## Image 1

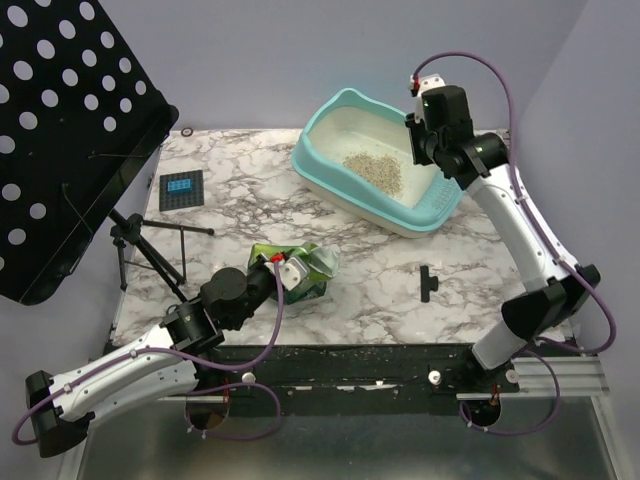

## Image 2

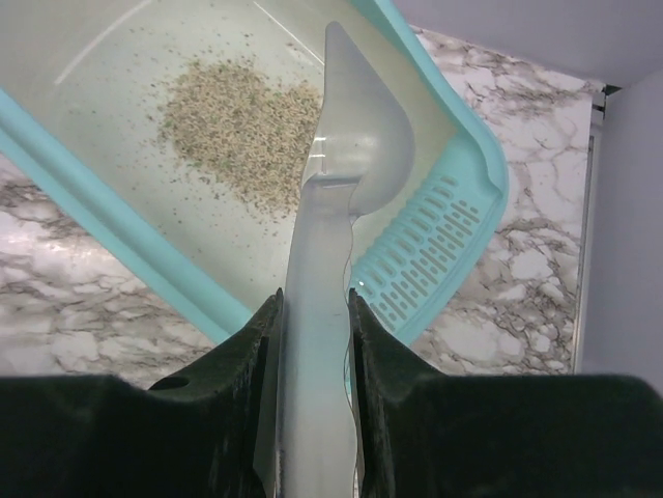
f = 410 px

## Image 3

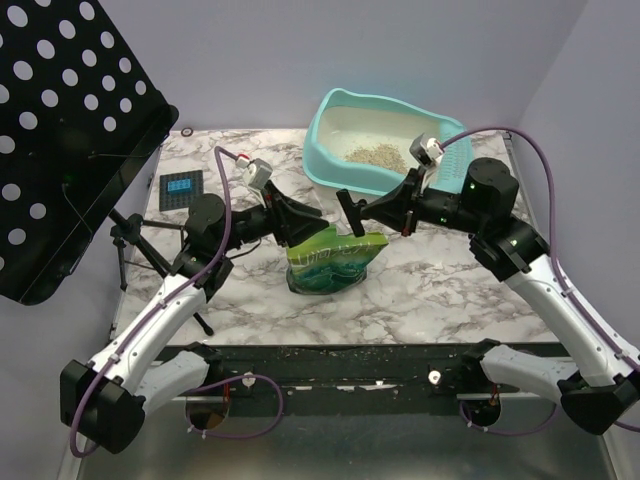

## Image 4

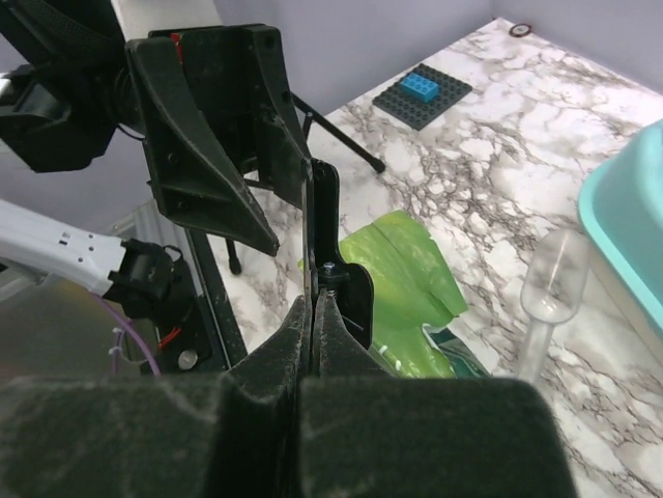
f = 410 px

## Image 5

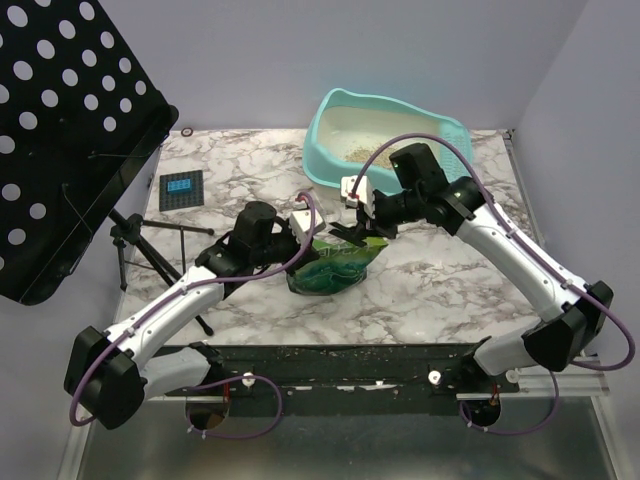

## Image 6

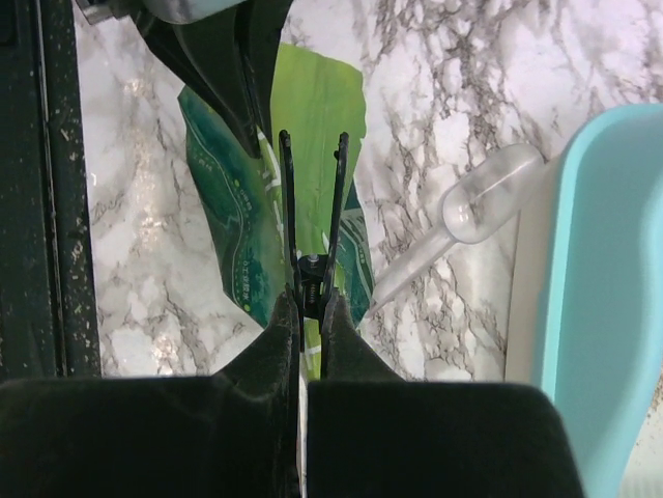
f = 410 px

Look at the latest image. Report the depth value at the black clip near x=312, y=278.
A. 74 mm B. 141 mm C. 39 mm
B.
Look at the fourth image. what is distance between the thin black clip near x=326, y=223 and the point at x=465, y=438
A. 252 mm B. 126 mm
B.
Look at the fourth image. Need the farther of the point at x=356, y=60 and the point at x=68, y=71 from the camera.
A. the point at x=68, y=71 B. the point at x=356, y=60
B.
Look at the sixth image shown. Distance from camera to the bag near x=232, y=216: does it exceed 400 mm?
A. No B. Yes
A.
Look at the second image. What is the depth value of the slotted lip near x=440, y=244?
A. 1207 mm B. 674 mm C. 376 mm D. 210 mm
C.
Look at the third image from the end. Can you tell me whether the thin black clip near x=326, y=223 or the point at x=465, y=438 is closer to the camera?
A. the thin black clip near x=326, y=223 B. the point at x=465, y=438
B.
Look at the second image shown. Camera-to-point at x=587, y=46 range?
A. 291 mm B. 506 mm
B.
